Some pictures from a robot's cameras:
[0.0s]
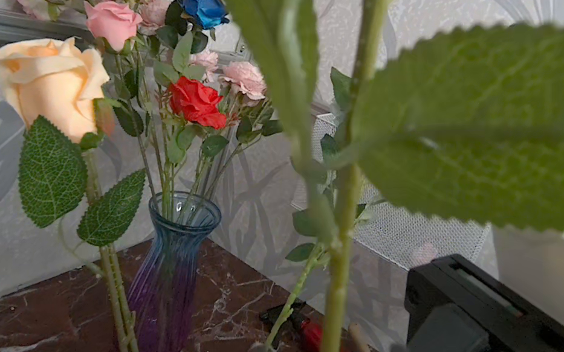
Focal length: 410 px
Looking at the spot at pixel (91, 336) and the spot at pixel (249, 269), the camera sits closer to the spot at pixel (91, 336).
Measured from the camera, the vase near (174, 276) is 24 inches away.
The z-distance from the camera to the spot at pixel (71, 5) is 22 inches.
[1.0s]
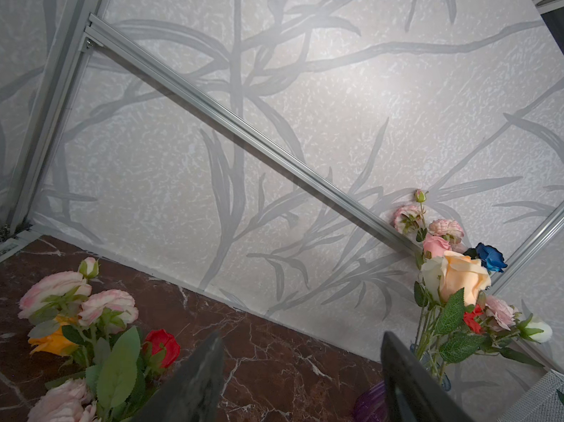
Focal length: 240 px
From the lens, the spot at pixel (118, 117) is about 20 inches away.
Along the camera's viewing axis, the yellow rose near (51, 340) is 14 inches out.
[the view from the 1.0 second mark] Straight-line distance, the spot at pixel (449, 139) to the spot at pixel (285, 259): 20 inches.
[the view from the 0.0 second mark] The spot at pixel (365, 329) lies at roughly 35 inches from the camera.
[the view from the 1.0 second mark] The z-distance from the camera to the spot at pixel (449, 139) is 23 inches.
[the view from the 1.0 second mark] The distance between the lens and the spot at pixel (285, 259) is 26 inches.
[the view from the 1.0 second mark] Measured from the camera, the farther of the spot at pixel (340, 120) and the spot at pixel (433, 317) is the spot at pixel (340, 120).
